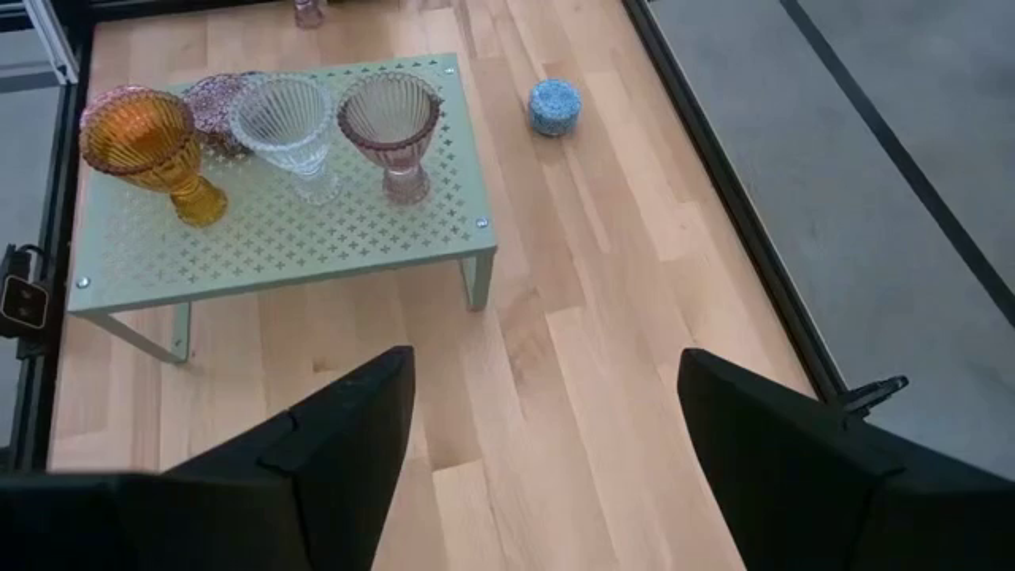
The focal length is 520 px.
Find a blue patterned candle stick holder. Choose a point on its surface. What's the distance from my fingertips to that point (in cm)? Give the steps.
Where the fingertips would meet: pixel (554, 374), depth ≈ 10.9 cm
Blue patterned candle stick holder: pixel (555, 97), depth ≈ 60.3 cm
Ahead = object depth − fingertip depth = 60.3 − 10.9 = 49.4 cm
Right of the fingertips ≈ 5.0 cm
Down from the fingertips ≈ -24.0 cm
Total distance = √(ahead² + right² + down²) = √(49.4² + 5.0² + (-24.0)²) = 55.1 cm
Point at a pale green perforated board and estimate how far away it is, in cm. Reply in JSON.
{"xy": [153, 262], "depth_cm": 38.8}
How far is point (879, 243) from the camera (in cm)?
158.4
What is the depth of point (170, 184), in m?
0.345
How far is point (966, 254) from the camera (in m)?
1.582
